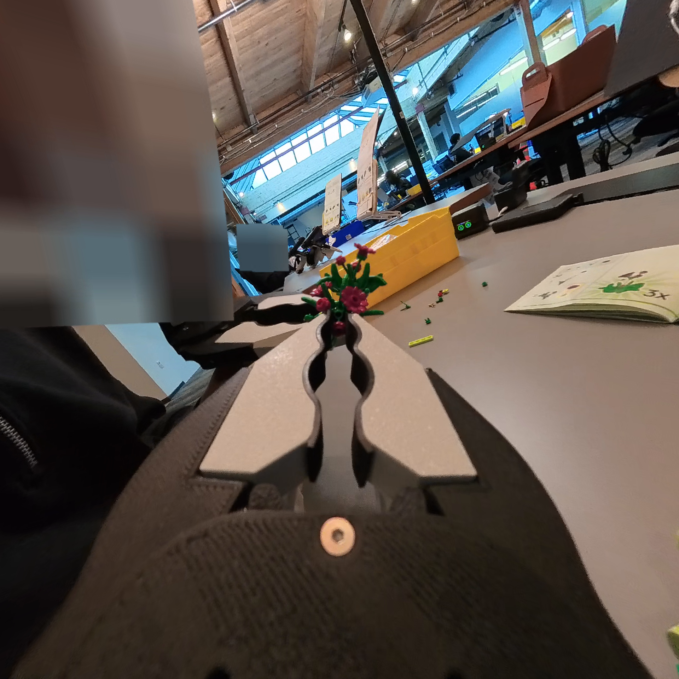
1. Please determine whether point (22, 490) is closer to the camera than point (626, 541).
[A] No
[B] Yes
[A] No
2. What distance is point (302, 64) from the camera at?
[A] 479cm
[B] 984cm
[A] 479cm
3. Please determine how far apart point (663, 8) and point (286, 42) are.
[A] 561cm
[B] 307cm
[A] 561cm
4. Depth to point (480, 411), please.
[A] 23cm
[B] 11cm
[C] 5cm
[A] 23cm
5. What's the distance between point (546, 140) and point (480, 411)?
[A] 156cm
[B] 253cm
[B] 253cm
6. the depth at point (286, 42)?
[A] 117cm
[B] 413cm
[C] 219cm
[B] 413cm
